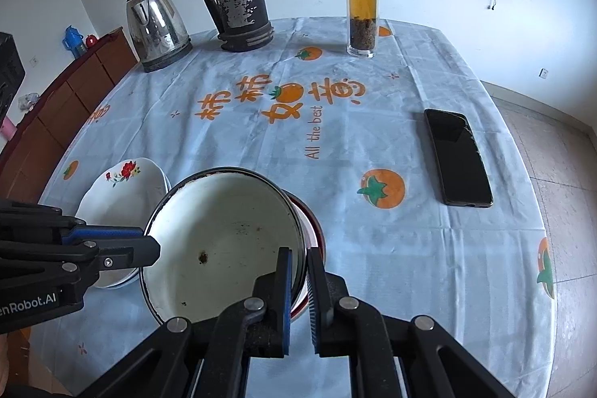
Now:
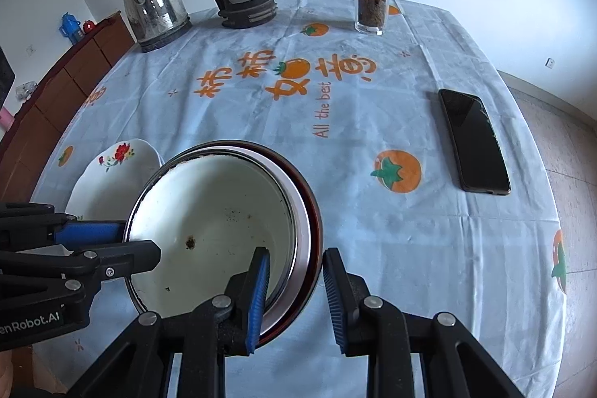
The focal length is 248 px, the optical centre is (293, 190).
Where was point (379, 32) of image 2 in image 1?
[369, 55]
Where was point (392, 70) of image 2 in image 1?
[380, 92]
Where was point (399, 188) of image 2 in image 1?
[383, 204]
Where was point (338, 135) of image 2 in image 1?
[328, 156]
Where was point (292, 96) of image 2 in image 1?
[286, 120]
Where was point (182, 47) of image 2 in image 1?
[184, 69]
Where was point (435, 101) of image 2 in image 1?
[420, 121]
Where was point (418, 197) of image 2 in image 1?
[401, 212]
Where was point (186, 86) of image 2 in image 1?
[188, 108]
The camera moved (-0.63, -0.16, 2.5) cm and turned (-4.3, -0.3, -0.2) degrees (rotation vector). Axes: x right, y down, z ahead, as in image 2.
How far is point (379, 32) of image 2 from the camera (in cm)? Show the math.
Same point in image 1: (369, 55)
Lens distortion: too large to triangulate
Depth by eye ≈ 38.4 cm
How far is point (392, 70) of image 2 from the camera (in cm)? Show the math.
Same point in image 1: (380, 92)
Lens distortion: too large to triangulate
Depth by eye ≈ 32.3 cm
